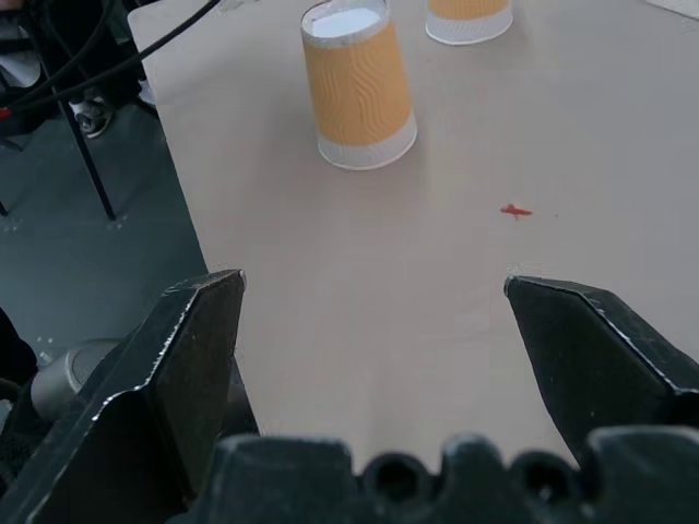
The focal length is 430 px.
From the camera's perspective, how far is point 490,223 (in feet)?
0.782

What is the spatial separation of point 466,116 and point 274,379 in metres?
0.219

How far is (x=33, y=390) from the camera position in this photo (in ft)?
1.106

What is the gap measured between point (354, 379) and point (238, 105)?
26.4 centimetres

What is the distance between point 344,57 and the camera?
0.792 feet

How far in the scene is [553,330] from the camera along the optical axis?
0.268 ft

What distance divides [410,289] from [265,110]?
21.0cm

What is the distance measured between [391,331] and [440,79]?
220 mm

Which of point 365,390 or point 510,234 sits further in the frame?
point 510,234

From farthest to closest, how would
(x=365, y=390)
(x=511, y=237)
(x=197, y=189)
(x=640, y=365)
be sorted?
(x=197, y=189) > (x=511, y=237) > (x=365, y=390) > (x=640, y=365)

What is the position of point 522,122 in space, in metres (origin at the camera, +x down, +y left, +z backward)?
(-0.089, -0.119, -0.284)

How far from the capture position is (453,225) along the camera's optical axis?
0.796 feet

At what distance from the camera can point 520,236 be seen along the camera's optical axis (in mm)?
228

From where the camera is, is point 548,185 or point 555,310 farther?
point 548,185

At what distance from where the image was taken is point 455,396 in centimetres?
18.3

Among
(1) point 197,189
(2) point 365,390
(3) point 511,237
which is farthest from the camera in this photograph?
(1) point 197,189

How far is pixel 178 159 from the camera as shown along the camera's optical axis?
12.95 inches

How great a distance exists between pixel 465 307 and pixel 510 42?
0.252 meters

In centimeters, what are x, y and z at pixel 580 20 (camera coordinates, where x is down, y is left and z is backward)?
(-19.1, -19.2, -34.4)

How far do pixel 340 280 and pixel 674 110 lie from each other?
231 mm

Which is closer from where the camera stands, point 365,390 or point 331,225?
point 365,390

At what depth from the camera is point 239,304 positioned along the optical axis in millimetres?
96

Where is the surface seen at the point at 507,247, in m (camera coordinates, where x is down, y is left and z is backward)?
(-0.005, -0.086, -0.226)
